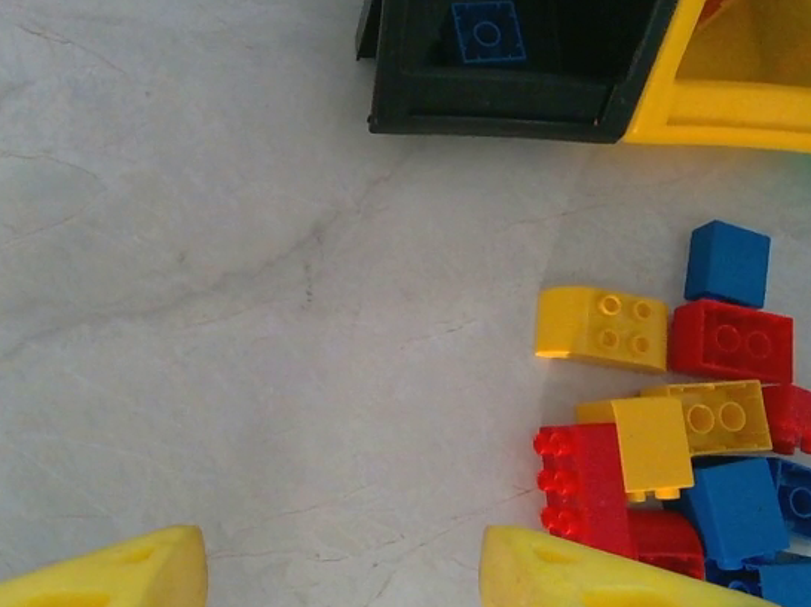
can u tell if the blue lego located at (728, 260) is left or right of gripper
Right.
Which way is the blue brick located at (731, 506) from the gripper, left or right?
Right.
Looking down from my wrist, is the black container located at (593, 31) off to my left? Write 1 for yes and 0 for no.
0
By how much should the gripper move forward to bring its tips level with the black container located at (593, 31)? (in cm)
Roughly 25 cm.
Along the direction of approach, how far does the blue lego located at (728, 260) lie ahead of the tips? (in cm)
Roughly 20 cm.
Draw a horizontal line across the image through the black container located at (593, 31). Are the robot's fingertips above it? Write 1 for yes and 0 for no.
0.
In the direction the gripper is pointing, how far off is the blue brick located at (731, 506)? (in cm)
Roughly 12 cm.
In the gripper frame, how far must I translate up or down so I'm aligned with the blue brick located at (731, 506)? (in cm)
10 cm down.
